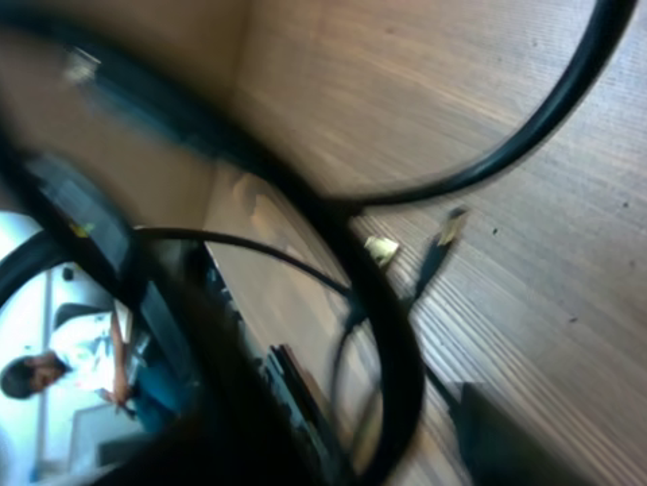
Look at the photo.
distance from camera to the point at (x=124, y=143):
74.6 cm
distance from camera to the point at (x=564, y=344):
26.4 cm
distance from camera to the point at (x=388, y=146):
41.4 cm
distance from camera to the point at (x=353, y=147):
46.2 cm
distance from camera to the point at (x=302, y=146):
55.7 cm
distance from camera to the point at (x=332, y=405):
48.0 cm
